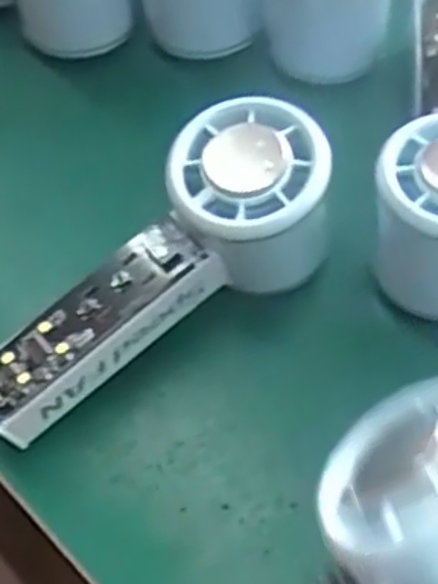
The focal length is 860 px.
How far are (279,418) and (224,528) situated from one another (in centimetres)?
4.4

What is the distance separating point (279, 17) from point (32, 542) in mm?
312

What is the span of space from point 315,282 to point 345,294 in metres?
0.01

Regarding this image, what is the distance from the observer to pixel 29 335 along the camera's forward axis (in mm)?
305

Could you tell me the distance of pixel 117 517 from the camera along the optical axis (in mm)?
312

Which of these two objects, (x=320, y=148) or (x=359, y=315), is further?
(x=359, y=315)

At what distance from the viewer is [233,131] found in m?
0.30

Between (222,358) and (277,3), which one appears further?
(277,3)

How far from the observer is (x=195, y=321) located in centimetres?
33.1

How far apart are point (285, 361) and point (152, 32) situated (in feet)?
0.54

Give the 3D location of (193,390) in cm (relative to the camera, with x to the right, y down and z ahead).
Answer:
(-0.9, 3.7, 32.4)

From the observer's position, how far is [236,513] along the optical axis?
1.001 feet

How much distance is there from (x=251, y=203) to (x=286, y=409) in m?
0.08

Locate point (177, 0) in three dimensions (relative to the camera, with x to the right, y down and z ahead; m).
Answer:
(-0.018, -0.127, 0.369)

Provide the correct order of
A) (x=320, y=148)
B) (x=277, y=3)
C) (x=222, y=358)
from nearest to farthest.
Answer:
(x=320, y=148) < (x=222, y=358) < (x=277, y=3)

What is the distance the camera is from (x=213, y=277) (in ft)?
1.05

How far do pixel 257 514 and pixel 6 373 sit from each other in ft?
0.33

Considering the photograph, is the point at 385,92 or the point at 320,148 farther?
the point at 385,92

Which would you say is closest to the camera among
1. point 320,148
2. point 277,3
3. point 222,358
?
point 320,148

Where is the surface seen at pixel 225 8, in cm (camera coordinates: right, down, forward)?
(0.3, -12.5, 37.4)

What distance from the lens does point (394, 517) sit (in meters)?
0.20

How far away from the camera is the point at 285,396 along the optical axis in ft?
1.06

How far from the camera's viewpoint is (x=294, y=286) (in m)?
0.34
